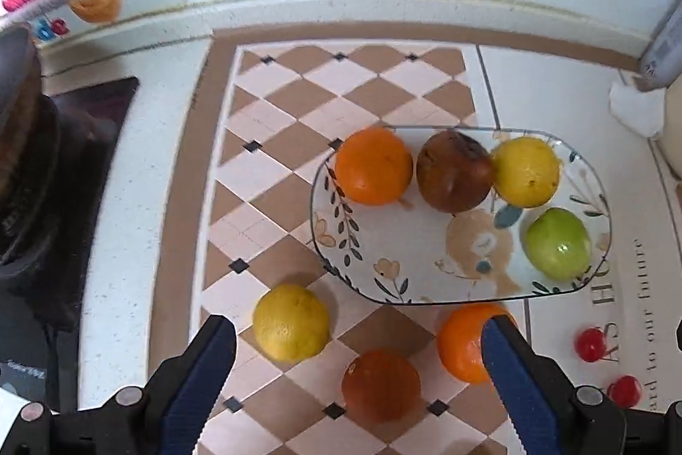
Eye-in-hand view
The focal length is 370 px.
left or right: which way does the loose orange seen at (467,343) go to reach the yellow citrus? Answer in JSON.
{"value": "left"}

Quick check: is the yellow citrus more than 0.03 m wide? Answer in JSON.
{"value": true}

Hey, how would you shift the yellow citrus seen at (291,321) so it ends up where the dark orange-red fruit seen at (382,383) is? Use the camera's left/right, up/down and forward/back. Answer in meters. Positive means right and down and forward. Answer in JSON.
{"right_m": 0.062, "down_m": 0.040, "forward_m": -0.012}

